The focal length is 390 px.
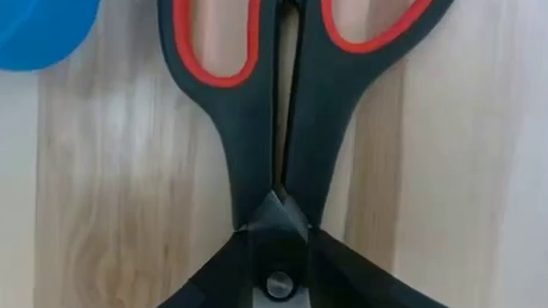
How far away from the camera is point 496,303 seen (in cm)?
11.6

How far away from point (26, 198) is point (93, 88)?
0.040m

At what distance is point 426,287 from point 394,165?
1.49 inches

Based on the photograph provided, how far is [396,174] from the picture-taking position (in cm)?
11.5

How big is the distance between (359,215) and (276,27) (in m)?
0.058

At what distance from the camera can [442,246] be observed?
0.378ft

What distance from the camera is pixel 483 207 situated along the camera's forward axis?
0.115 metres

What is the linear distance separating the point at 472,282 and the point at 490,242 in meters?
0.013

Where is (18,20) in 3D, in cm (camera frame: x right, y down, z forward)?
(-4.9, -2.6, 7.1)

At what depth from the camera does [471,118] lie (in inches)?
4.51

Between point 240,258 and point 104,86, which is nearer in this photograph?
point 240,258

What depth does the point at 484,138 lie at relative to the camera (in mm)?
115

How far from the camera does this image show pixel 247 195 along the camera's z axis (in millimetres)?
104

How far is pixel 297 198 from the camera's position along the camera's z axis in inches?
4.18

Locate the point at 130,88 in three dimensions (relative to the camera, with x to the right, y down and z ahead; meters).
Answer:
(-0.042, -0.019, 0.111)

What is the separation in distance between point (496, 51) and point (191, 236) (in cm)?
10.1

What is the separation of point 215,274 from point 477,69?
9.2cm

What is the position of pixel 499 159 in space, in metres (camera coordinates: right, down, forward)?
(0.064, 0.002, 0.115)

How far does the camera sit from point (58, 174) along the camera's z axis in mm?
112

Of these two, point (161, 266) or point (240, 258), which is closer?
point (240, 258)

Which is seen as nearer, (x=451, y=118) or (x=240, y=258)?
(x=240, y=258)
